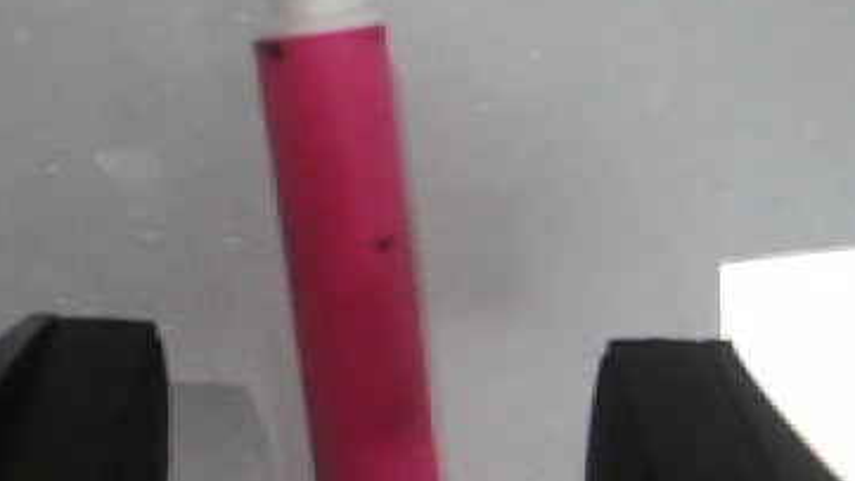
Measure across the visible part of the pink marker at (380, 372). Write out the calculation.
Real size: about 1.5 cm
Edge pixels: (303, 383), (425, 367)
Size in pixels = sqrt((425 - 303)^2 + (383 - 367)^2) = 123 px
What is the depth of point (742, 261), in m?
0.149
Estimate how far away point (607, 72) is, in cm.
14.6
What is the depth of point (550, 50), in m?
0.145
